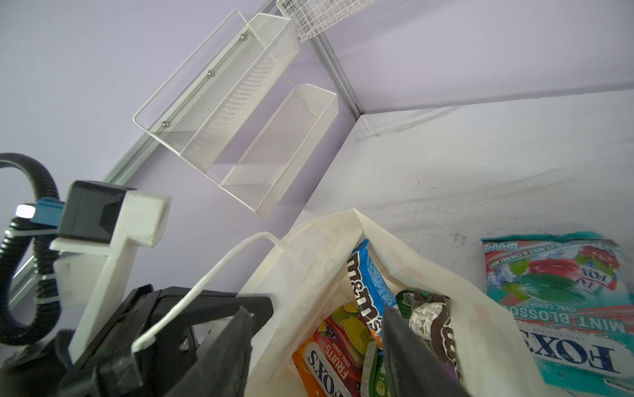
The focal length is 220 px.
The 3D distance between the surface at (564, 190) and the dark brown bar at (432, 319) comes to 31.3 cm.
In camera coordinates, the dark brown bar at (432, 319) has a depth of 21.1 cm.
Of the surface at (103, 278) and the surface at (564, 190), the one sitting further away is the surface at (564, 190).
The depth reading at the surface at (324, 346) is 32.6 cm.
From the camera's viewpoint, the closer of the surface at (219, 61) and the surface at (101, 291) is the surface at (101, 291).
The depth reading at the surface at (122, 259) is 13.2 cm.
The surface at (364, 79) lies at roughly 68.9 cm from the camera.
